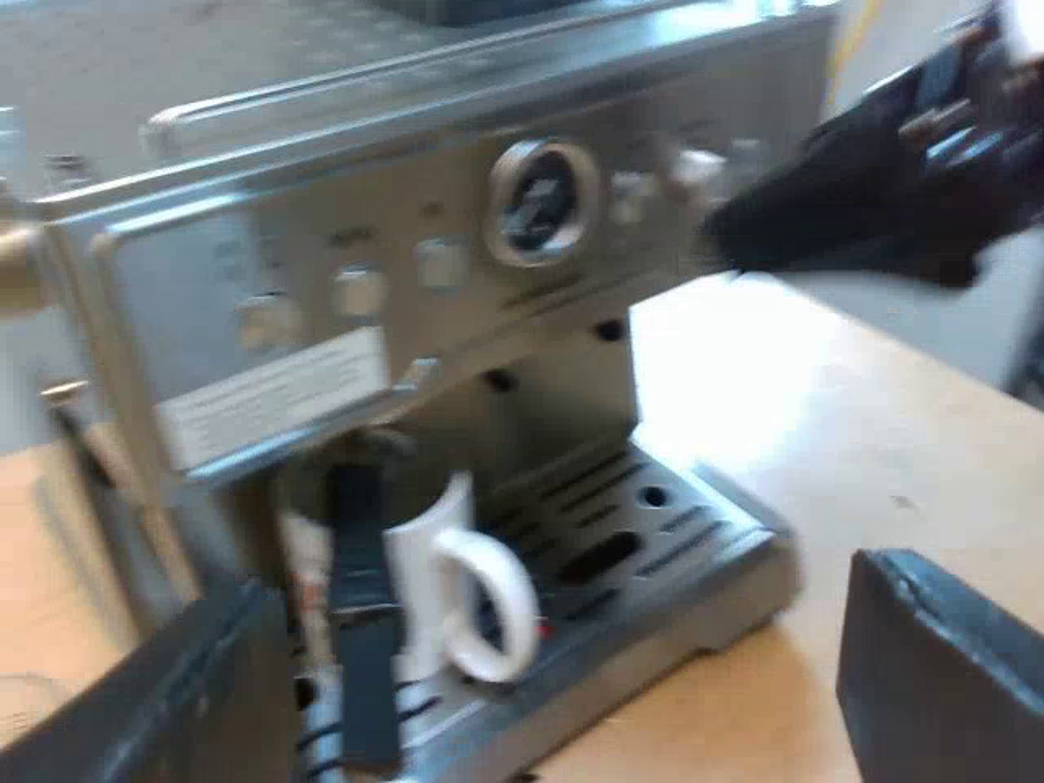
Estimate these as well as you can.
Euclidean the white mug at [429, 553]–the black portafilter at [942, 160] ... 244mm.
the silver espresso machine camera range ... 314mm.
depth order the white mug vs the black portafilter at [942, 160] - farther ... The white mug.
